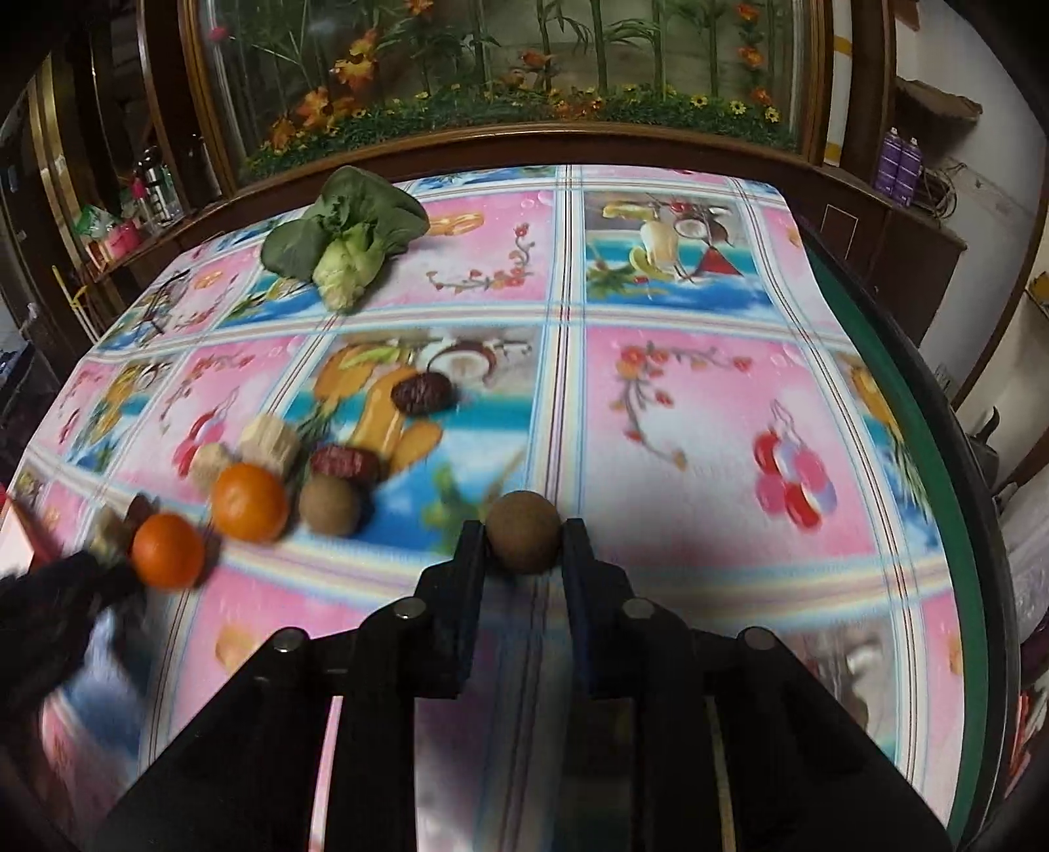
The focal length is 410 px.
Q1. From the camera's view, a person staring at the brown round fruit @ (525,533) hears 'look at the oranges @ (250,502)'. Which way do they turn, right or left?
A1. Left

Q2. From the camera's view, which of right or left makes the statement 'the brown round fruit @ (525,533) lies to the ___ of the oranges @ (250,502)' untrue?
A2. Left

